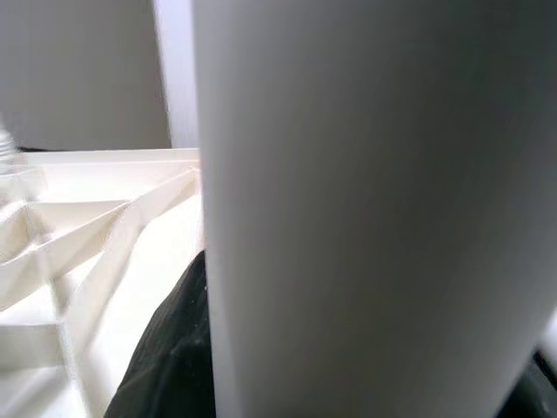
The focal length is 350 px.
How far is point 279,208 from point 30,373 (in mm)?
226

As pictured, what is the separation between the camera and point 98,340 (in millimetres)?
229

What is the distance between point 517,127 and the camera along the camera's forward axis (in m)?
0.053

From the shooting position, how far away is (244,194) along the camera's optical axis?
6.0 cm

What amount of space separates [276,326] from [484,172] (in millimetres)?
43

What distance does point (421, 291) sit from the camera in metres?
0.060

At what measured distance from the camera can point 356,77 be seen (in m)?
0.052

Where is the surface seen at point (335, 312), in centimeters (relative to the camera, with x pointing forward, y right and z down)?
(6.3, 1.0, 1.9)

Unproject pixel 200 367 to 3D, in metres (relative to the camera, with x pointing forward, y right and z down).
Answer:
(0.064, -0.014, 0.030)

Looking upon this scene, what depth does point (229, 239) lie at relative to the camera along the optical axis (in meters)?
0.066

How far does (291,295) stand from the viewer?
2.46 inches

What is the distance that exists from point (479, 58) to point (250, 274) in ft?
0.162

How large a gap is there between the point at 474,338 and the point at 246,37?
0.064 meters

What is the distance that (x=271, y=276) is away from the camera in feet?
0.204

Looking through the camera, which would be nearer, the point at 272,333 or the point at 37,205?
the point at 272,333

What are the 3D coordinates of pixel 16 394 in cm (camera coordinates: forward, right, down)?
(19.0, -14.0, 10.1)

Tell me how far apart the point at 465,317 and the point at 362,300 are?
1.9cm

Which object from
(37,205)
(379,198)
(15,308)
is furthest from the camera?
(37,205)

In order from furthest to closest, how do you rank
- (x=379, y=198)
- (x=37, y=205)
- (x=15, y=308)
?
(x=37, y=205) > (x=15, y=308) > (x=379, y=198)

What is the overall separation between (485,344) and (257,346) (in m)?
0.042

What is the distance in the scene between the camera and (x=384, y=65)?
0.168 ft

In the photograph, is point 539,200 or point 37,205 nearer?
point 539,200

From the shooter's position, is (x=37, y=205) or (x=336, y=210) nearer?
(x=336, y=210)
